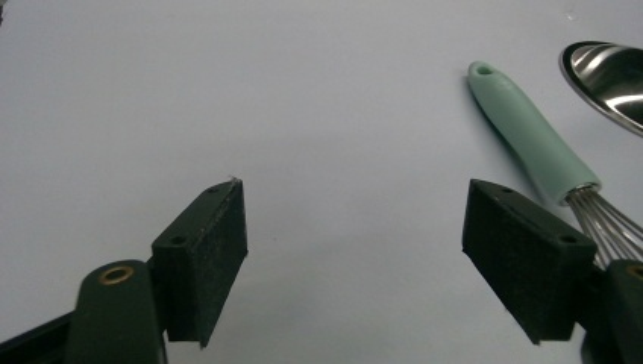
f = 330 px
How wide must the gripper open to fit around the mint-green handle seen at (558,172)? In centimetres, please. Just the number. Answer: 2.4
